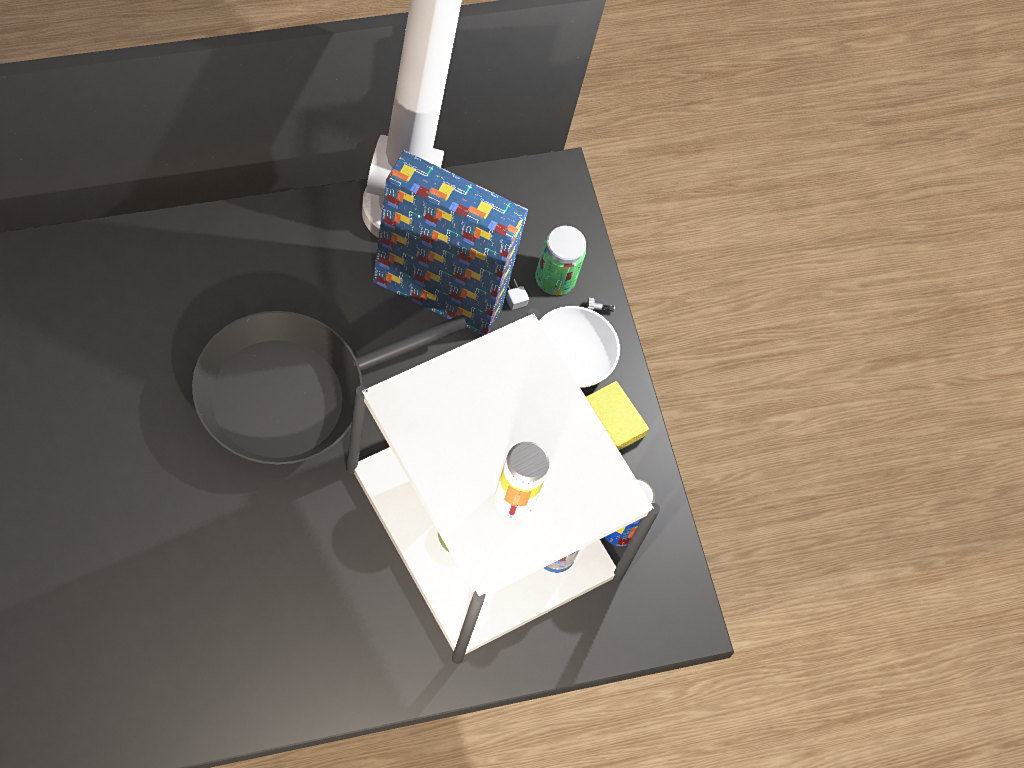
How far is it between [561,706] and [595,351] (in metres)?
0.89

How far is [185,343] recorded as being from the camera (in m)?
2.71

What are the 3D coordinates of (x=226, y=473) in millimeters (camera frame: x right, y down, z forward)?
(-402, 126, 2631)

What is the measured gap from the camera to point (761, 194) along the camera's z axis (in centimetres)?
392.4

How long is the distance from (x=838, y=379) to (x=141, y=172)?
1.56 metres

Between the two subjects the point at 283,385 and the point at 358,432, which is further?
the point at 283,385

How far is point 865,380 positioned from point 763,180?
491 mm

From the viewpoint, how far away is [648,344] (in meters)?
3.74

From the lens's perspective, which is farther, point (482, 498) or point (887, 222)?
point (887, 222)

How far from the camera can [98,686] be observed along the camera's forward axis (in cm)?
248.0

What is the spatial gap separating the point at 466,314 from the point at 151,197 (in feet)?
1.81

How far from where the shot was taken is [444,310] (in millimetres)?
2763

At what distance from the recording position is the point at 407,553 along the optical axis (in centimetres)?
259.7

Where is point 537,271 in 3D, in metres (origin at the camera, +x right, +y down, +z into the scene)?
(0.038, -0.169, 2.803)

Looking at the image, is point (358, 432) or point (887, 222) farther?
point (887, 222)

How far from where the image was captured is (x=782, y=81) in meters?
4.05

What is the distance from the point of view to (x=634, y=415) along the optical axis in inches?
106.82
